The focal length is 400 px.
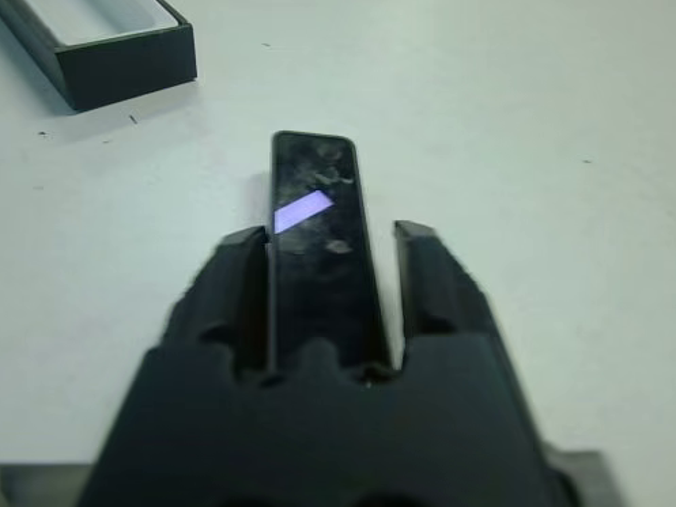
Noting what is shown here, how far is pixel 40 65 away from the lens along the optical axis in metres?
0.167

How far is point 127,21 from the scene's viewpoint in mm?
176

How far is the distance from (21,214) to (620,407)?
197 mm

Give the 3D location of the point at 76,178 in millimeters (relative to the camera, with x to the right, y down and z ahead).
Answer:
(-92, -26, 140)

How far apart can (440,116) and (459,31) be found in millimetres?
92

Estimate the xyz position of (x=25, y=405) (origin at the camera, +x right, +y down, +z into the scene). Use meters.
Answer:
(-0.078, 0.038, 0.098)

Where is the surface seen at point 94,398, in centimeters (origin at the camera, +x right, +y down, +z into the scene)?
(-6.2, 3.7, 10.2)

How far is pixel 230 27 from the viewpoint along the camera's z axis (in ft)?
0.701

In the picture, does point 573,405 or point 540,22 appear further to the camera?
point 540,22

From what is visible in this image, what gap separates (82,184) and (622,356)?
19.1 centimetres

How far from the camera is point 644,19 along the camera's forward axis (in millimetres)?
309

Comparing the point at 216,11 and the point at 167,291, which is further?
the point at 216,11

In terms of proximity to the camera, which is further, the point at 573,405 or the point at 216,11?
the point at 216,11

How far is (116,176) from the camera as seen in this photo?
143 mm

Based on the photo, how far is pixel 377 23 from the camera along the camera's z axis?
0.240 m

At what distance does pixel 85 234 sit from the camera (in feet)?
0.420

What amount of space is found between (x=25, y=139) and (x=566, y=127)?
0.788 feet

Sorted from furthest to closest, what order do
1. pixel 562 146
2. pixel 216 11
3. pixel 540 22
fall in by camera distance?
pixel 540 22, pixel 216 11, pixel 562 146

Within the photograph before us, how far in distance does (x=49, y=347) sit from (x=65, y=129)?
9.0cm

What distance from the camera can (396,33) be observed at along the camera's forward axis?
0.236 m

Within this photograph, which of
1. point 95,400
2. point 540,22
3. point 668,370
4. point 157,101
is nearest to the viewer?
point 95,400

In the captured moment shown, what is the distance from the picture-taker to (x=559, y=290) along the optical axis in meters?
0.145

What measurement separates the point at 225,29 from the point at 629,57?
0.256m
